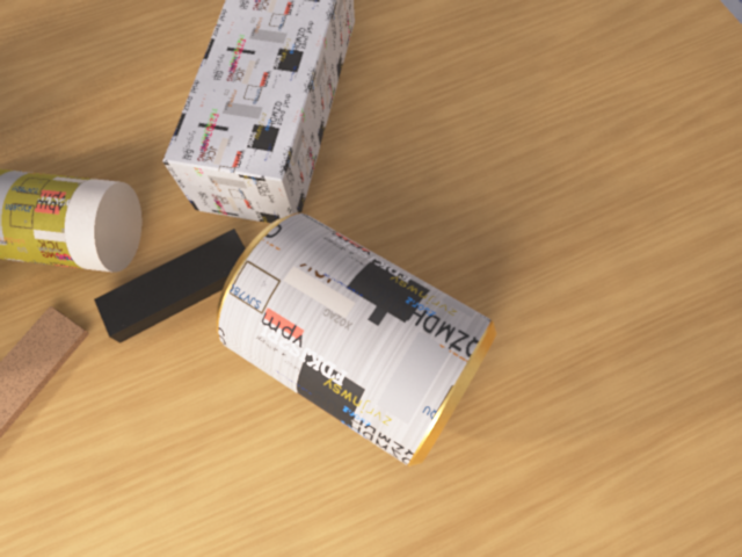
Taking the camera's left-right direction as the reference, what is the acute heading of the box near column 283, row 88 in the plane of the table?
About 78°.
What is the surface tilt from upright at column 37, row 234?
About 46°.
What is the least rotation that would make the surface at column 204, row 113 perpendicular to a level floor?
About 90°.
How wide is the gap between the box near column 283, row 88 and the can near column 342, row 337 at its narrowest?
About 18 mm.
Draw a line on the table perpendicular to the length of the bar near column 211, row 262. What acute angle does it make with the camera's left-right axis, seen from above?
About 64°.
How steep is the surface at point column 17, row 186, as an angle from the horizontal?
About 16°.
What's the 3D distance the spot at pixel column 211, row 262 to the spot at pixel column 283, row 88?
About 100 mm.
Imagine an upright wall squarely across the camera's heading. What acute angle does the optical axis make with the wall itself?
About 21°.
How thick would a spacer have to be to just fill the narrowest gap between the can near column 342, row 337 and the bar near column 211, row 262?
About 19 mm.
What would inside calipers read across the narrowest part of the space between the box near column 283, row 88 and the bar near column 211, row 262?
About 12 mm.
